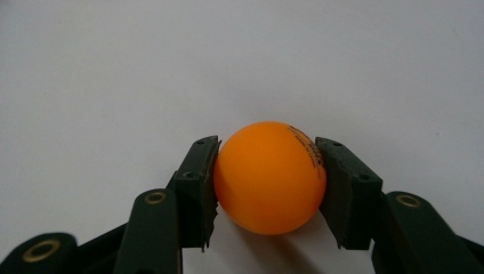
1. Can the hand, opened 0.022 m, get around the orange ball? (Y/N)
N
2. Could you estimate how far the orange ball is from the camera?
approximately 0.066 m
